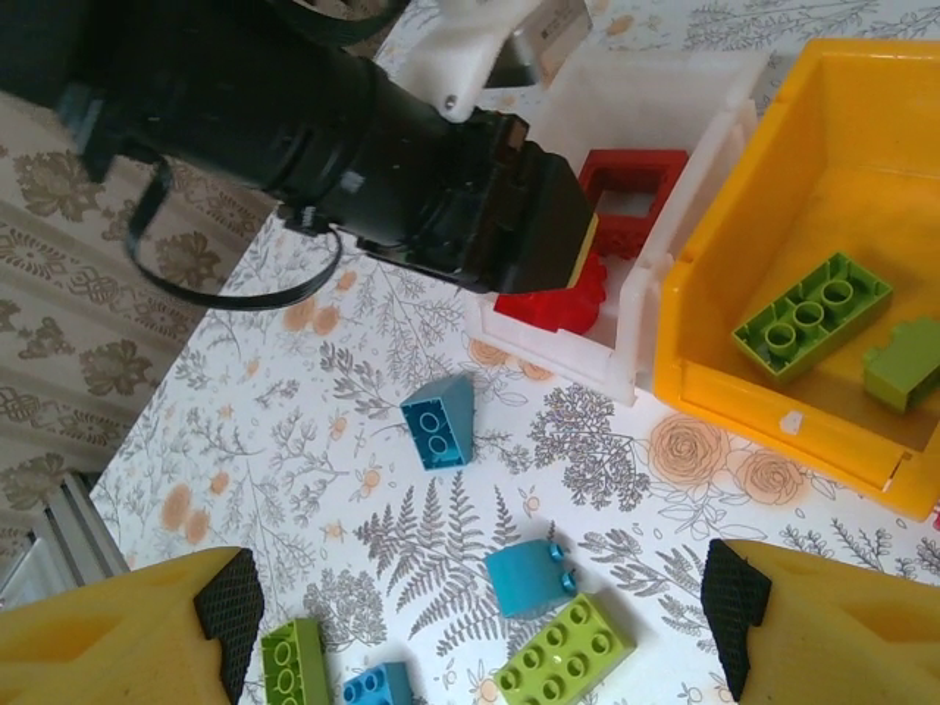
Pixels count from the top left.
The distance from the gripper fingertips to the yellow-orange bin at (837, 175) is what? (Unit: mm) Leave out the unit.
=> 323
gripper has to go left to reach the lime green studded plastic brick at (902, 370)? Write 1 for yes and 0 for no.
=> 0
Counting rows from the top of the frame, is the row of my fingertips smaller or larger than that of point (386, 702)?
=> smaller
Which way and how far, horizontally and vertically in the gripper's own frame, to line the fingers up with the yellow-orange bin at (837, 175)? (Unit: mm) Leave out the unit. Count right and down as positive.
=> (200, -28)
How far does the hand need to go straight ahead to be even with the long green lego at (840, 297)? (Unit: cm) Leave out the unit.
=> 19.0
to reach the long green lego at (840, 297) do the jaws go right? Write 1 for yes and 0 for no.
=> 1
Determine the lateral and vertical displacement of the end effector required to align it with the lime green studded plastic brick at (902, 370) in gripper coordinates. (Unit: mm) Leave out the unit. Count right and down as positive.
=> (176, 34)
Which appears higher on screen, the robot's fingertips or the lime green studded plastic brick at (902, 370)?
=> the lime green studded plastic brick at (902, 370)
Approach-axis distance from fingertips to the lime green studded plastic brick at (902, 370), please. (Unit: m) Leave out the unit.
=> 0.137
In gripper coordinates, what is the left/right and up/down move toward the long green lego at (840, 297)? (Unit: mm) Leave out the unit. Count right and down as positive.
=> (178, 21)
